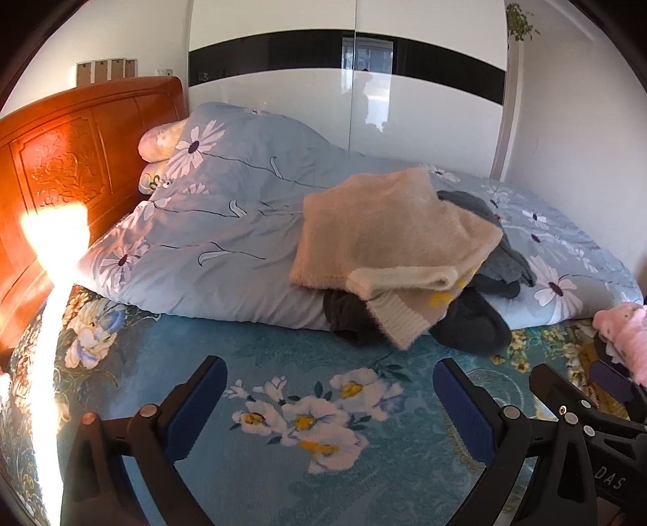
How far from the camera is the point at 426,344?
0.360 m

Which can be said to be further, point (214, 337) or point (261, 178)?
point (261, 178)

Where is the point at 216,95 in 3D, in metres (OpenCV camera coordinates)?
(-0.698, -1.176, 1.107)

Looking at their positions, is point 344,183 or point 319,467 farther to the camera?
point 344,183

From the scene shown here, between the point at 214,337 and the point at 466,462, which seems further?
the point at 214,337

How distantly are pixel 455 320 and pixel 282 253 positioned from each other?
1.060 ft

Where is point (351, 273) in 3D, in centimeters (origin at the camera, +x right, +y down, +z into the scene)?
(3.1, -1.2, 33.2)

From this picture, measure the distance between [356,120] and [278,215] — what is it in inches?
42.73

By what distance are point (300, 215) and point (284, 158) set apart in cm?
33.7

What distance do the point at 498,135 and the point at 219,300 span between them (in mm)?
1911

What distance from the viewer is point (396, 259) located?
0.349 m

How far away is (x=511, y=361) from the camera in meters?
0.322

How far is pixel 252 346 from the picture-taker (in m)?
0.357

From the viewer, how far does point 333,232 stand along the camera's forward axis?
37.4cm

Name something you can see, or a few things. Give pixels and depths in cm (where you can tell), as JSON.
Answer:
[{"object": "light blue daisy quilt", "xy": [226, 226], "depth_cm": 51.7}, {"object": "beige fuzzy sweater", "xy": [388, 234], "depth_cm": 36.7}, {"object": "wooden headboard", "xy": [60, 162]}]

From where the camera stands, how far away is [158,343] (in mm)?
340

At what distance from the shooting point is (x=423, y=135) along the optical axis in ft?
4.165

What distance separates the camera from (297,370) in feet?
1.080
